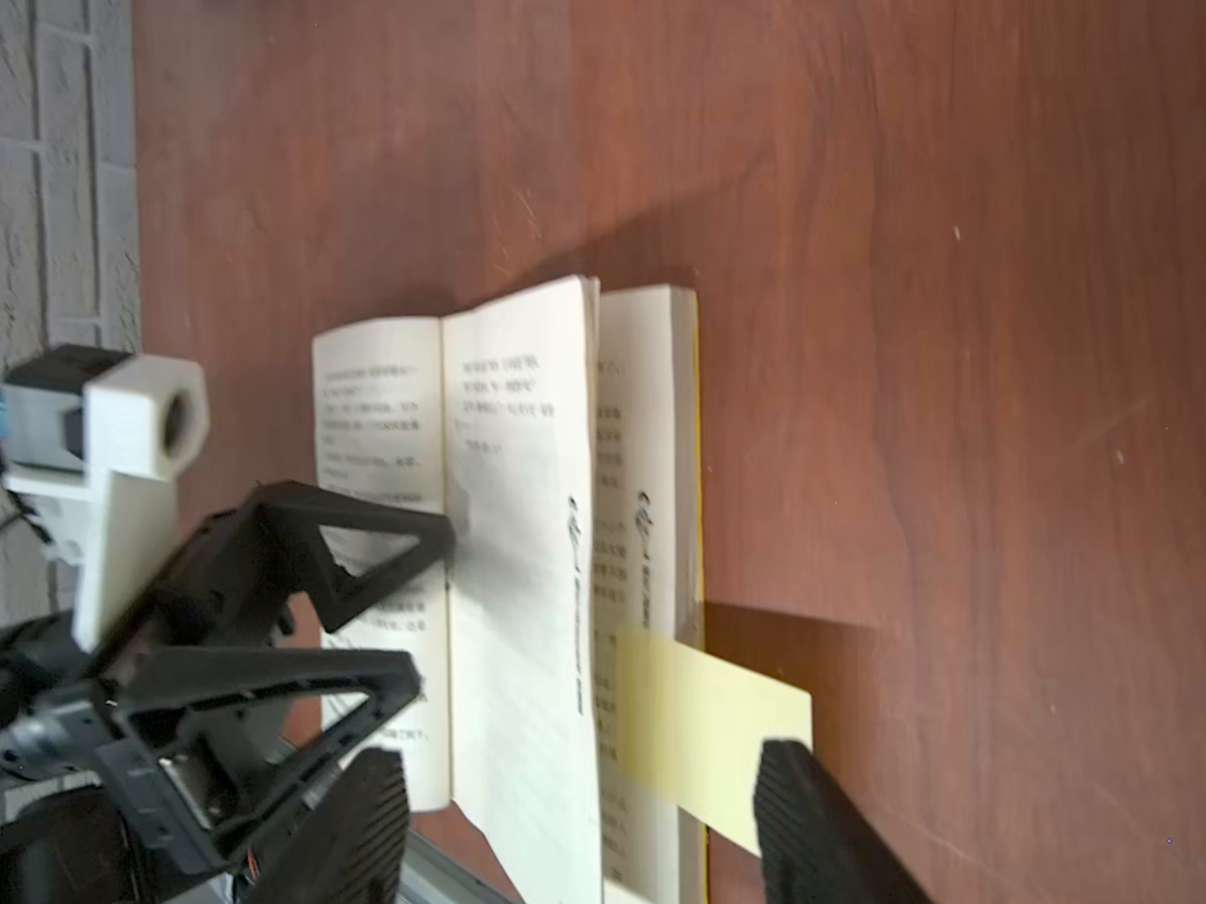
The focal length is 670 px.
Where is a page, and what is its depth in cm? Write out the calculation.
Pixel: (521, 625)
Edges: (520, 294), (523, 899)
Size in the image = √((523 − 520)² + (899 − 294)²) = 605 px
Physical size ≈ 22.7 cm
Distance = focal length × physical size / size in the image = 670 × 22.7 / 605 = 25.1 cm
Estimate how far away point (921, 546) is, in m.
0.185
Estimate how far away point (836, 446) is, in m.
0.199
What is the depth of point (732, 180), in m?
0.220
